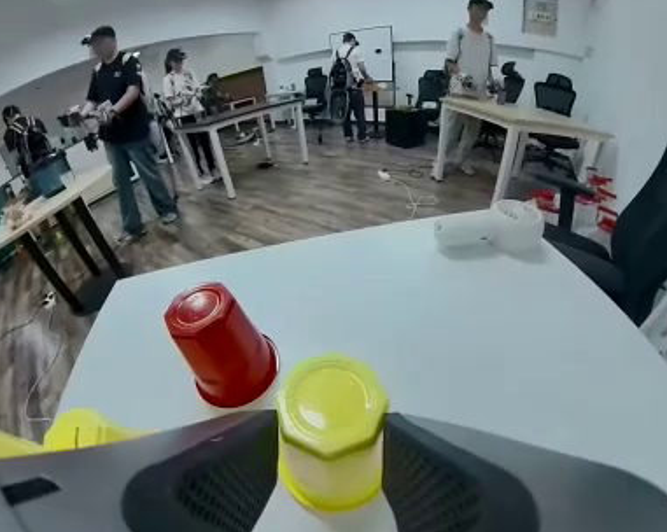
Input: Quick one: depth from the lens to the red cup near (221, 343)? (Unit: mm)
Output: 153
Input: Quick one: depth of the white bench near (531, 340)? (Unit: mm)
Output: 200
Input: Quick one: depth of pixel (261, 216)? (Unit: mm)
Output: 2172
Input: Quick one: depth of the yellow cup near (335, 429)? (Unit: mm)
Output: 90
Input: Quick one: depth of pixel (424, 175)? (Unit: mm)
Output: 2548
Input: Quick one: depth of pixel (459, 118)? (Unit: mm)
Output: 2255
